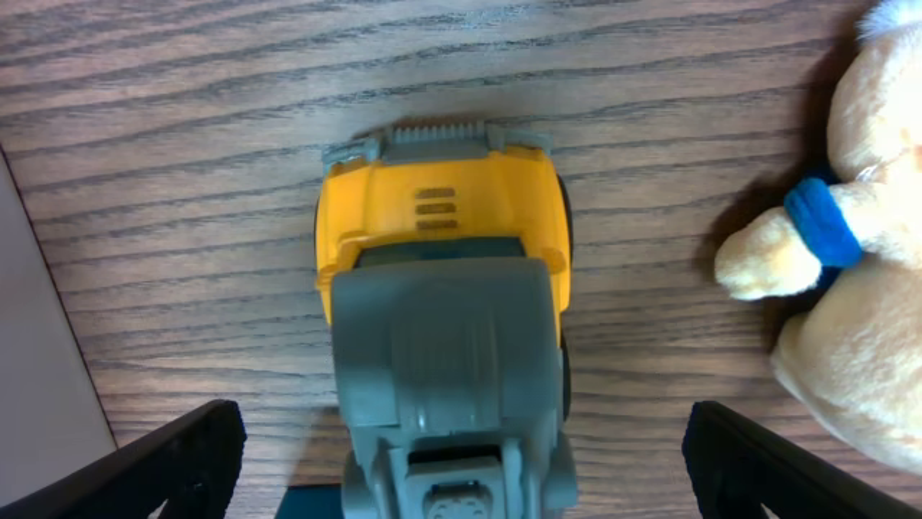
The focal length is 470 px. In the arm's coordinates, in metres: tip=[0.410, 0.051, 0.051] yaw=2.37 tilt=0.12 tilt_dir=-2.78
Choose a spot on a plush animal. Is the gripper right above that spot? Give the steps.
Plush animal: pixel (846, 358)
Spot straight below the gripper: (456, 429)
Error right in the picture: about 0.093 m
Error up in the picture: about 0.007 m
Picture right, in the arm's axes = (cos(yaw), sin(yaw)) = (cos(2.37), sin(2.37)) = (-0.717, 0.697)
Picture up, in the arm's axes = (-sin(yaw), cos(yaw)) = (-0.697, -0.717)
Move = error right * picture right + error up * picture up = 0.093 * (-0.717, 0.697) + 0.007 * (-0.697, -0.717) = (-0.072, 0.060) m
Goal = tip + move = (0.410, 0.051) + (-0.072, 0.060) = (0.338, 0.111) m
Distance to move = sqrt((-0.072)^2 + 0.060^2) = 0.094 m
Lined up (within 0.02 m)? 0.094 >= 0.02, so no
